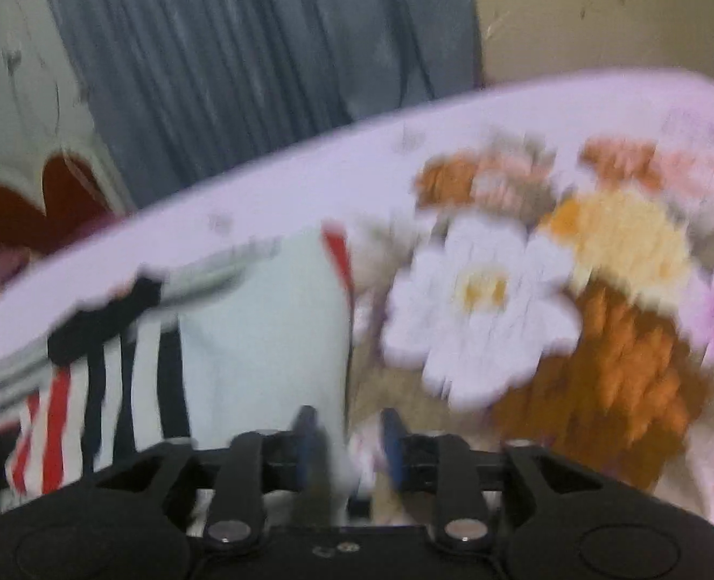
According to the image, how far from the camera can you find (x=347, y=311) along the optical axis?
0.25 m

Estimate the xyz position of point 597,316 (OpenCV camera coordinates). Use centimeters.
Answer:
(13.5, 1.3, 19.6)

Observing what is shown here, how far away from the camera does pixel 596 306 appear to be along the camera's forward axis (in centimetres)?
20.2

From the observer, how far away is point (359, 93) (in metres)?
1.36

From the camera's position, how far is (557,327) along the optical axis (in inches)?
7.84

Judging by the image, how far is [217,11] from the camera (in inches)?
45.23

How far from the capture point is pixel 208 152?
4.740ft

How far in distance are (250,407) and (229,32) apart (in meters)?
1.49

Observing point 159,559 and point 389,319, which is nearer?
point 159,559

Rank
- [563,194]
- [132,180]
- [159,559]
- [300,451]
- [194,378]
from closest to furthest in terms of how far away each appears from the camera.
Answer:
[159,559]
[300,451]
[194,378]
[563,194]
[132,180]

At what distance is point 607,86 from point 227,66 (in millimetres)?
1289

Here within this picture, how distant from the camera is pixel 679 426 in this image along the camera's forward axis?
0.436 ft

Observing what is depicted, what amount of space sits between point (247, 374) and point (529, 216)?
0.23m

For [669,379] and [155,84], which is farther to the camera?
[155,84]

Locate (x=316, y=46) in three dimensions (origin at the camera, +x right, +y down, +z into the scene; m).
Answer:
(-0.141, -0.881, 1.248)

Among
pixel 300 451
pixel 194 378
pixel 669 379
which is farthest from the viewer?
pixel 194 378

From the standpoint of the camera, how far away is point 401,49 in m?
1.28

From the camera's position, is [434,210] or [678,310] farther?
[434,210]

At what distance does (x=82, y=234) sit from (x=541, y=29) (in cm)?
220.1

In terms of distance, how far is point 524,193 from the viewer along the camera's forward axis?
0.31 m

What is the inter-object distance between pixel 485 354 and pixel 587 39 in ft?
6.33

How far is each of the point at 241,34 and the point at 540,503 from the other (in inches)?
62.44

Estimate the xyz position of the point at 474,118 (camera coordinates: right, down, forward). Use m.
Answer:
(0.149, -0.221, 0.465)
